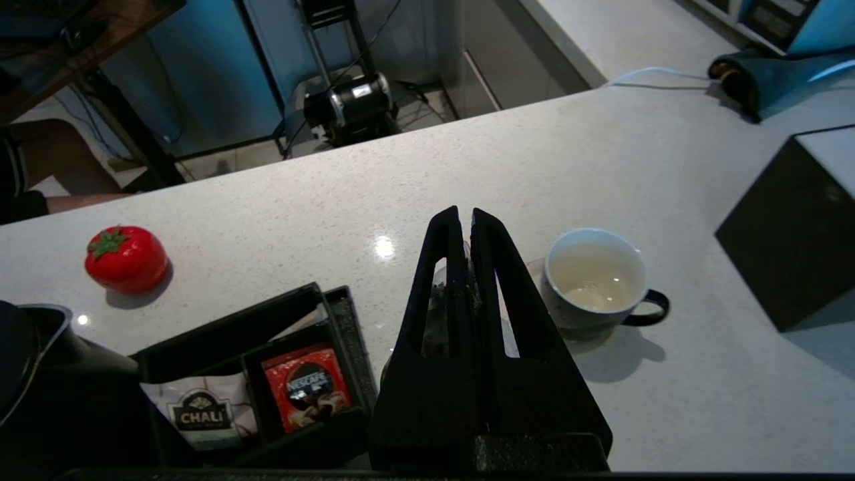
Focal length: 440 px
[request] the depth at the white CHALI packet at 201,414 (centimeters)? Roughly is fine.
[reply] Roughly 38 centimeters from the viewpoint.
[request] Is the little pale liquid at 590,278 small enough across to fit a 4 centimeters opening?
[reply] No
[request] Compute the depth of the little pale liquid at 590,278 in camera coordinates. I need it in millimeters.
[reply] I'd estimate 408 millimeters.
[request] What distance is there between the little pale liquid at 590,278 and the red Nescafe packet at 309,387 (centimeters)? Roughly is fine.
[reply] Just about 28 centimeters.
